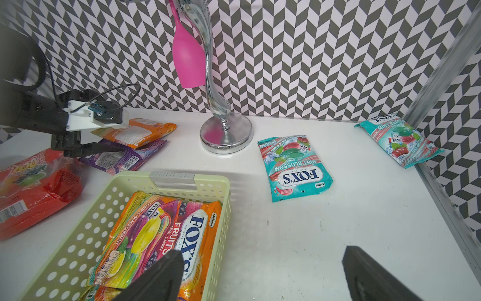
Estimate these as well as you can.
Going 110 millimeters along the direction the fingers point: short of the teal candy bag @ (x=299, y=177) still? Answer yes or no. yes
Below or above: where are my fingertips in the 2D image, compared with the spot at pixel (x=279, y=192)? below
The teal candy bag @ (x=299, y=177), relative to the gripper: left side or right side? right
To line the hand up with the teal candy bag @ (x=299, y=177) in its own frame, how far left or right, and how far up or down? 103 millimeters right, then 116 millimeters down
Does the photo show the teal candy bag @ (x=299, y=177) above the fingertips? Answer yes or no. yes
